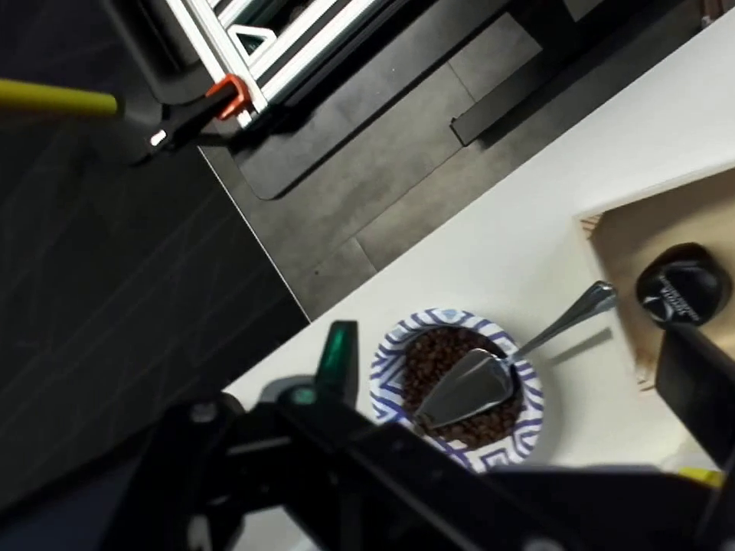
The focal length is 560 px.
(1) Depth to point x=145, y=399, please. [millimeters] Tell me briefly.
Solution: Roughly 2093 mm.
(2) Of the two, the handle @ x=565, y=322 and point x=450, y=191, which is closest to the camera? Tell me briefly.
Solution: The handle @ x=565, y=322 is closer to the camera.
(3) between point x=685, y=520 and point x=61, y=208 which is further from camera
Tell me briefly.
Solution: Point x=61, y=208, I'd say.
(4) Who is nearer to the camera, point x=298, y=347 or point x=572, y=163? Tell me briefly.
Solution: Pretty sure it's point x=572, y=163.
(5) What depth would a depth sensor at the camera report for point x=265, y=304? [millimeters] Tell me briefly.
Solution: The camera is 1760 mm from point x=265, y=304.
